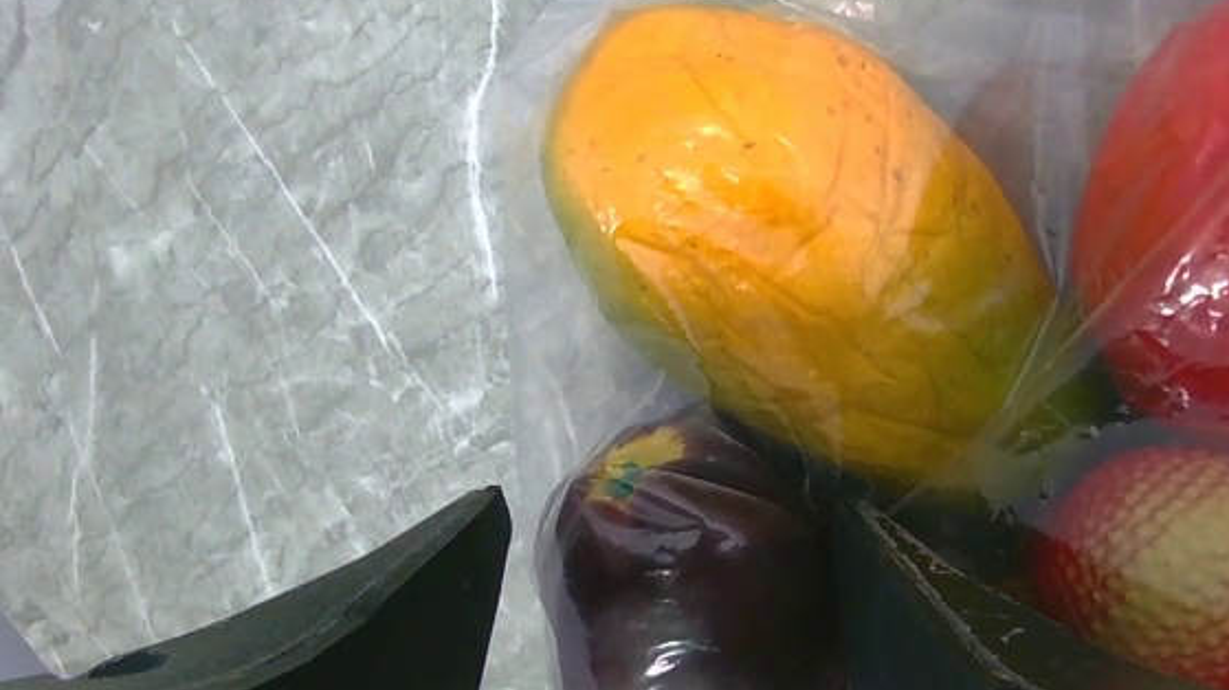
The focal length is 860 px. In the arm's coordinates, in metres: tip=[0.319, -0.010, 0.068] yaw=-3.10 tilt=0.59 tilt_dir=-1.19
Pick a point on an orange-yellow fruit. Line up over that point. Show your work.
Orange-yellow fruit: at (779, 223)
Spot straight below the gripper: (666, 516)
Offset right in the image: about 0.019 m
Offset up in the image: about 0.051 m
Image right, in the arm's axes = (cos(yaw), sin(yaw)) = (cos(-3.10), sin(-3.10)) = (-0.999, -0.042)
Image up, in the arm's axes = (-sin(yaw), cos(yaw)) = (0.042, -0.999)
Move = offset right * image right + offset up * image up = 0.019 * (-0.999, -0.042) + 0.051 * (0.042, -0.999) = (-0.017, -0.052) m
Goal = tip + move = (0.319, -0.010) + (-0.017, -0.052) = (0.302, -0.062) m
Length of the move = sqrt((-0.017)^2 + (-0.052)^2) = 0.055 m
Already lined up (within 0.02 m)? 0.055 >= 0.02, so no
